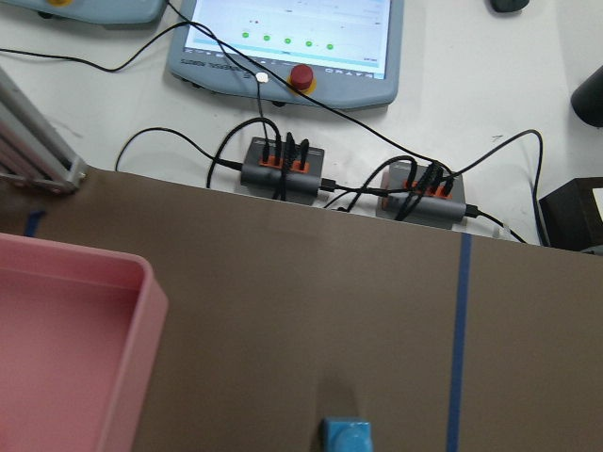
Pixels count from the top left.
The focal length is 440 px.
Find the depth of the surface at (126, 66). (Unit: inches) Answer: approximately 22.9 in
how far between the surface at (321, 193) and the surface at (486, 283)
(Unit: inches) Answer: approximately 8.5 in
Measure the straight-line distance from the surface at (464, 416) to the surface at (122, 38). (Unit: inches) Answer: approximately 24.1 in
Roughly how far is the surface at (163, 429) from the surface at (590, 360) in the actual scene? (Unit: inches) Answer: approximately 15.0 in
Less than 30 in from the camera: is that where the surface at (486, 283) is? Yes or no? Answer: yes
